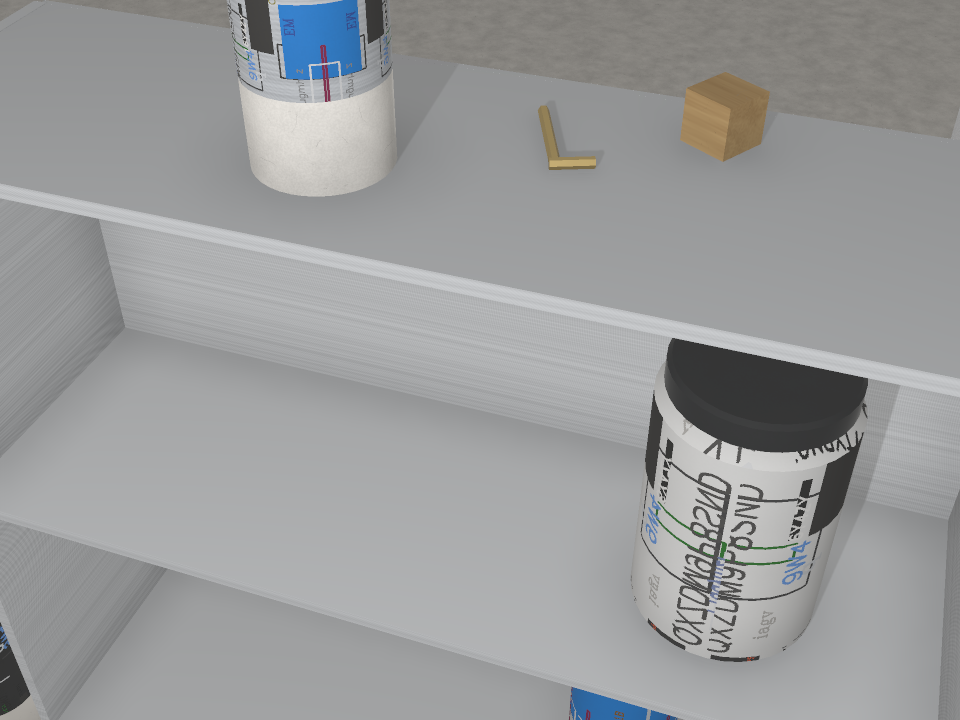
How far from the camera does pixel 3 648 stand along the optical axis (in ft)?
3.056

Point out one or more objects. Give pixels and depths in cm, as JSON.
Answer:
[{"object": "jar", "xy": [741, 497], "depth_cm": 46.5}, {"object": "hex key", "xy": [553, 148], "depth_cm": 47.3}]

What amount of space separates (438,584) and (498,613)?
34 mm

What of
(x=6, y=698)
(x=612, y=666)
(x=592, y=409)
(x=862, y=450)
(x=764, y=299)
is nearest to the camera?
(x=764, y=299)

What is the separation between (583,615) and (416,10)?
415.7cm

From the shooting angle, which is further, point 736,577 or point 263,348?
point 263,348

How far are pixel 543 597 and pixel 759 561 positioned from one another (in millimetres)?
122

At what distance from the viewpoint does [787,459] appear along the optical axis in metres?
0.454

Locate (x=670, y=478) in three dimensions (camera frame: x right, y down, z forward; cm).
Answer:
(8.0, 5.0, 48.6)

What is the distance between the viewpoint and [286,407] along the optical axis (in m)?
0.675

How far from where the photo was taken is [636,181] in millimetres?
461

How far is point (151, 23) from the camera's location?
58.1 centimetres

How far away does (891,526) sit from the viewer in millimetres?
603

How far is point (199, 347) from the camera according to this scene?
2.358ft

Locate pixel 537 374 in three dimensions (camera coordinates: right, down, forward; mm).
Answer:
(32, 8, 641)

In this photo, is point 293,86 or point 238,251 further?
point 238,251

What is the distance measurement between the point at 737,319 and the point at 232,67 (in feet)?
0.922

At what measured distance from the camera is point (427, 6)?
175.92 inches
